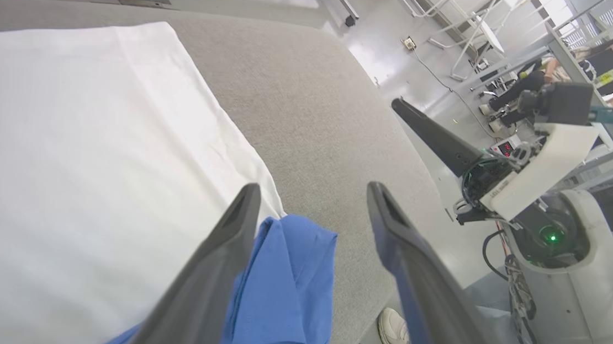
How much more remote from the camera is the surface at x=435, y=59 than the surface at x=232, y=244?
about 2118 mm
What depth does the camera see the surface at x=147, y=179 at?
about 230 mm
If I'm looking through this camera, how far away is the surface at x=128, y=118?
about 243 mm
Of the surface at x=77, y=74 and the surface at x=209, y=262, which one is farther from the camera?
the surface at x=77, y=74
Can you measure the surface at x=128, y=118 to the surface at x=147, y=179?
about 63 mm
